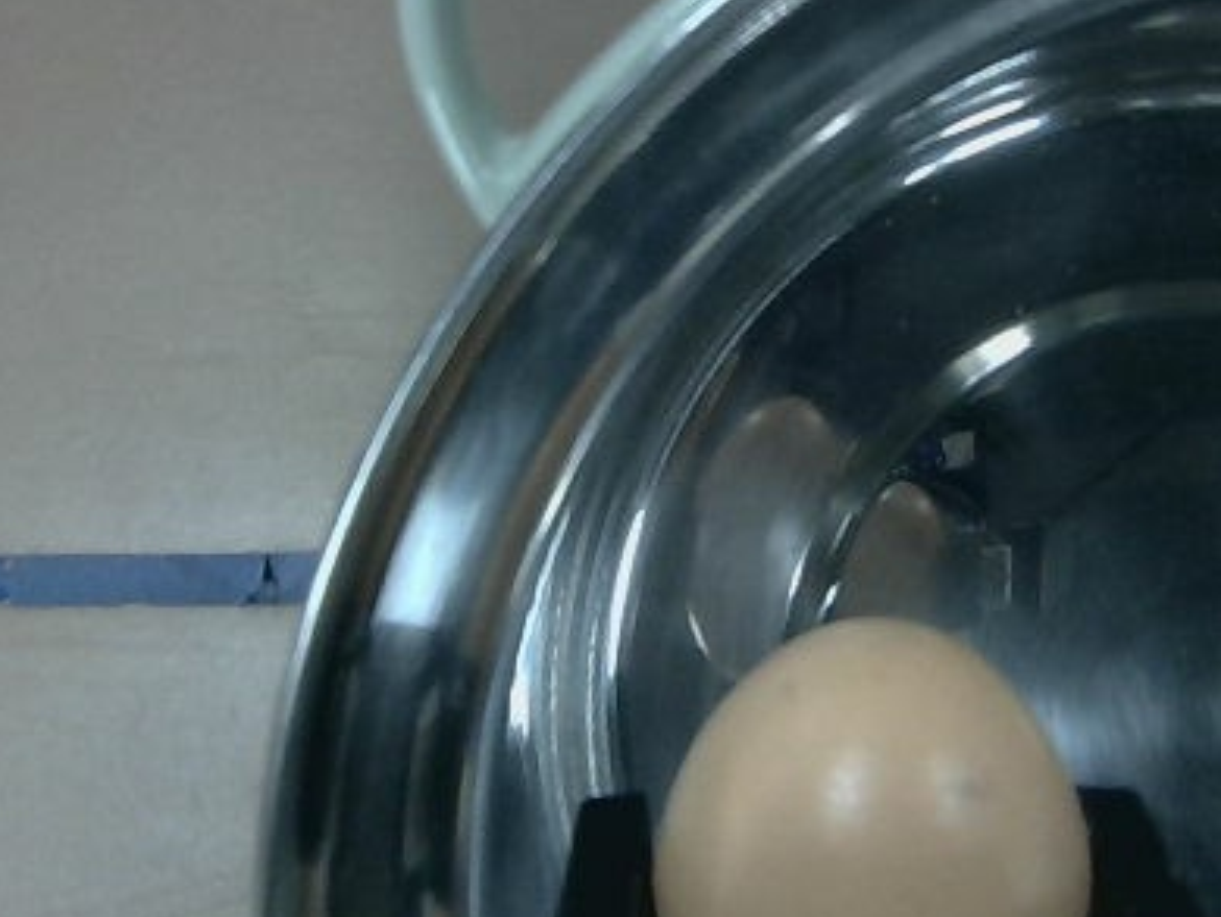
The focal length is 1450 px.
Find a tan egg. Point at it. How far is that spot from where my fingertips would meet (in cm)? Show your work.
Where the fingertips would meet: pixel (856, 886), depth: about 16.0 cm
Tan egg: pixel (871, 874), depth: about 12.8 cm
Ahead = object depth - fingertip depth = 12.8 - 16.0 = -3.2 cm
Right of the fingertips: about -0.1 cm
Down from the fingertips: about -1.2 cm
Straight-line distance = sqrt(ahead^2 + right^2 + down^2) = sqrt((-3.2)^2 + (-0.1)^2 + (-1.2)^2) = 3.4 cm
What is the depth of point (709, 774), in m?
0.14
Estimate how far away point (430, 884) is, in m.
0.16
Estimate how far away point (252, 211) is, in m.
0.27
